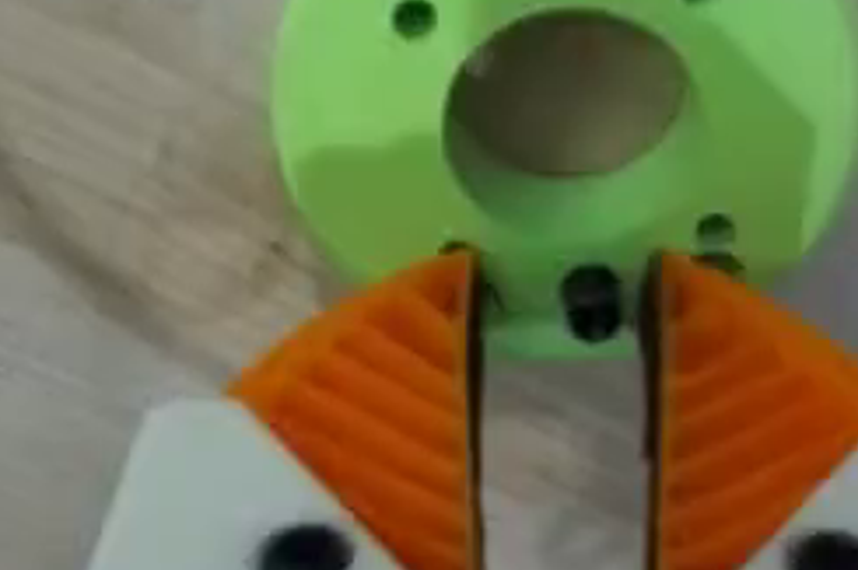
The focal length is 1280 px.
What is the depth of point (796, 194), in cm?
19.3
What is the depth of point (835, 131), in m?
0.19
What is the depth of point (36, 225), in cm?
21.9
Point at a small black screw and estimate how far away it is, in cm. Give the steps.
Position in the image: (306, 550)
Edge pixels: (257, 559), (351, 559)
Size in the image = 351 − 257 = 94 px
Real size ≈ 1.0 cm
Distance = focal length × real size / size in the image = 1280 × 1.0 / 94 = 13.6 cm
